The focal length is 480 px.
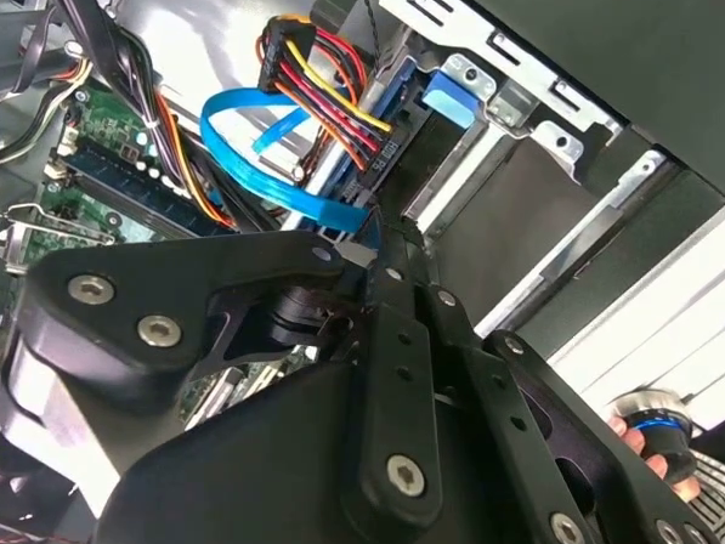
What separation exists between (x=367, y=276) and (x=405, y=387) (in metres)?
0.047

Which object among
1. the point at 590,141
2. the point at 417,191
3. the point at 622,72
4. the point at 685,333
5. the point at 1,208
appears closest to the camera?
the point at 622,72

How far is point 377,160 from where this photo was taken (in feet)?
0.501

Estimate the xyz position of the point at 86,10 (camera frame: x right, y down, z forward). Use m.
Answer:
(-0.102, -0.097, 0.174)

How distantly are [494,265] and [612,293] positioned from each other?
80 mm

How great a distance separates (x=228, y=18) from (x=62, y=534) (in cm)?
34.5

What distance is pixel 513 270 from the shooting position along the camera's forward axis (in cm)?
19.4

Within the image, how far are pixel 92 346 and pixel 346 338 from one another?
5.2 cm

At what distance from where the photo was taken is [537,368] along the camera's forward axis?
0.116 metres

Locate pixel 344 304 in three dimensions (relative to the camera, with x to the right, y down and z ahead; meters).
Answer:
(-0.004, 0.008, 0.114)

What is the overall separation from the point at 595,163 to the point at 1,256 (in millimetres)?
369

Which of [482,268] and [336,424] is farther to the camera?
[482,268]

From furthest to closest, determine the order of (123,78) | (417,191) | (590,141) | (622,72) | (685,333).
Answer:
(685,333) → (123,78) → (417,191) → (590,141) → (622,72)

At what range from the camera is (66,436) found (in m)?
0.074

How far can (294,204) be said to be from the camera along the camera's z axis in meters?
0.171

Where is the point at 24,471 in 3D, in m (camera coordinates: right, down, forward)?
(-0.225, 0.133, 0.317)

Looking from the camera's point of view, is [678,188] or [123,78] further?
[123,78]

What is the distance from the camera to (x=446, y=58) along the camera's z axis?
0.140m

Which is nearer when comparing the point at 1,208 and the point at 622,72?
the point at 622,72

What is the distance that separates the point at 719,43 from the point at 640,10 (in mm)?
22

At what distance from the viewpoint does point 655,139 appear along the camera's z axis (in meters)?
0.132

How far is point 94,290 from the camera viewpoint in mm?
75

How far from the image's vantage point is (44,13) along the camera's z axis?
22.2 cm
